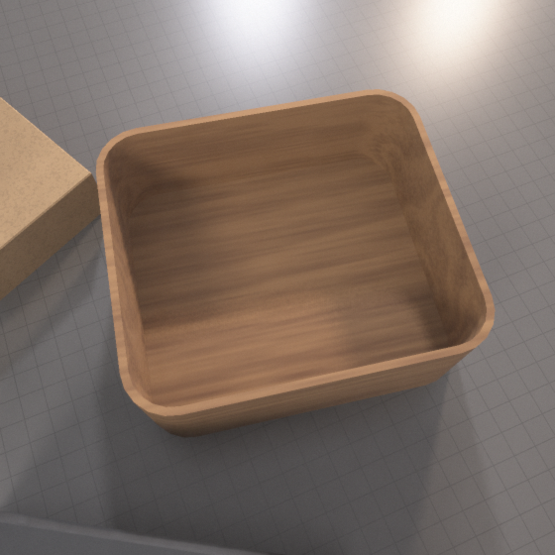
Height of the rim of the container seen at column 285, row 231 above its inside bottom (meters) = 0.065 m
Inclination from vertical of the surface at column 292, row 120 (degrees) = 0°
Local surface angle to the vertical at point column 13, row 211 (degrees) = 90°
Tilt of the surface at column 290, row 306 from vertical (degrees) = 90°
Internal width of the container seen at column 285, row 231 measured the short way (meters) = 0.157 m
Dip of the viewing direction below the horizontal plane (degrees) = 66°
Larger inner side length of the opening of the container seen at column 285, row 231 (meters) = 0.178 m
